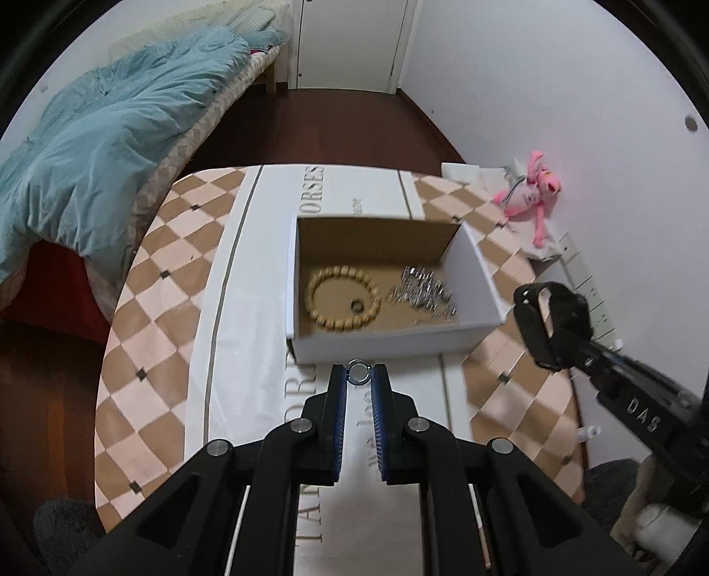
Prompt: is the spot at pixel (561, 428) closer than 520 millimetres to the camera
Write 1 for yes and 0 for no.
Response: 1

Prompt: is the spot at pixel (408, 196) closer than 600 millimetres to the camera
Write 1 for yes and 0 for no.
Response: 1

Prompt: is the spot at pixel (446, 146) closer than 2600 millimetres to the camera
Write 1 for yes and 0 for no.
Response: 1

Prompt: is the spot at pixel (465, 244) closer than 550 millimetres to the camera
Write 1 for yes and 0 for no.
Response: 1

Prompt: is the spot at pixel (559, 159) closer than 410 millimetres to the camera
Write 1 for yes and 0 for no.
Response: 0

